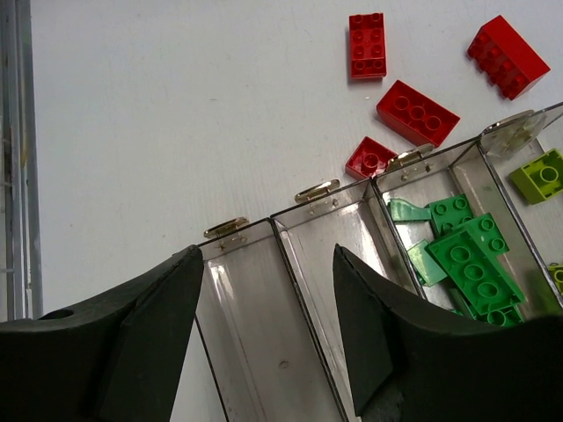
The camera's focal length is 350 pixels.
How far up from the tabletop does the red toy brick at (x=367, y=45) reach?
2.2 cm
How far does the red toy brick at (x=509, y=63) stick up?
3.1 cm
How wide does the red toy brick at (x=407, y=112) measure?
3.7 cm
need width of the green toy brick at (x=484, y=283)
3.3 cm
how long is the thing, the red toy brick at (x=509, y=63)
6.5 cm
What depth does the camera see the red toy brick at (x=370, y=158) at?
30.2 cm
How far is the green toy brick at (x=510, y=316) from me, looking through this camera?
26.0 cm
